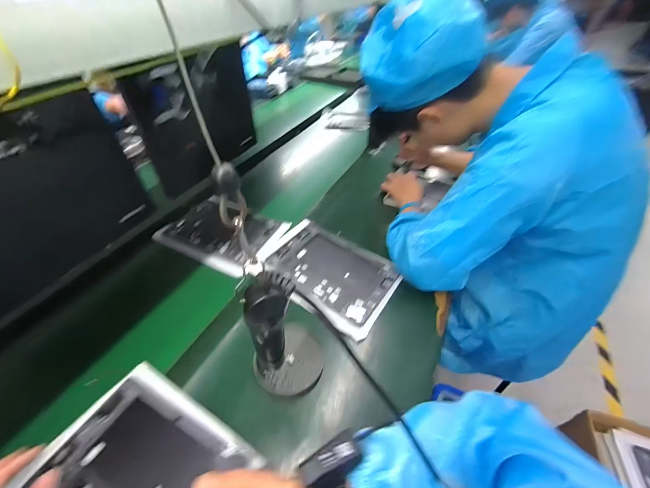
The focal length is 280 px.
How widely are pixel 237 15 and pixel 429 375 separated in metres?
0.59

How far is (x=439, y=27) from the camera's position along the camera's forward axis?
42.5 centimetres

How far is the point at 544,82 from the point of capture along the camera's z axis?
44.4cm

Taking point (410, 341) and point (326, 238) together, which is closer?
point (410, 341)

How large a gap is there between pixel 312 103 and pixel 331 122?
0.45 m

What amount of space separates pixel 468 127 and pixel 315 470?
60.5cm

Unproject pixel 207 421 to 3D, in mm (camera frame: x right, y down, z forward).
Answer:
(-164, 249, 393)

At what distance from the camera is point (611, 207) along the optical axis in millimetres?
433

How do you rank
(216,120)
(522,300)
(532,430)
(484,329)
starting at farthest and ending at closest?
(216,120) > (484,329) > (522,300) > (532,430)

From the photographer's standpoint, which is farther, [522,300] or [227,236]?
[227,236]

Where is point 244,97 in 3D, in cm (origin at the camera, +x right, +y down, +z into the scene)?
(-24.0, -43.3, 84.3)

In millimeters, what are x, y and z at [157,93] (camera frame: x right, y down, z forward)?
(-354, -317, 598)

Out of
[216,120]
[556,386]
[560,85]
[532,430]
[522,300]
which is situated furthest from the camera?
[556,386]

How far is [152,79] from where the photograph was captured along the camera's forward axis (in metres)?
0.58

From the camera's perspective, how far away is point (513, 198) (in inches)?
16.98

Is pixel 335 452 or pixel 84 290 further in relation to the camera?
pixel 84 290

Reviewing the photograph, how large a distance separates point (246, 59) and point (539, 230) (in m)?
1.91

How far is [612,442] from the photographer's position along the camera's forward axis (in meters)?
0.62

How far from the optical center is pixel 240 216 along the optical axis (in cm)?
18.2

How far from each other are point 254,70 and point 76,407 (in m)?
1.90

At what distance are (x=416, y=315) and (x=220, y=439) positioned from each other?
37.4 cm

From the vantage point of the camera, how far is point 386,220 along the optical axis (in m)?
0.73

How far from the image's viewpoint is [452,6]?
444 mm
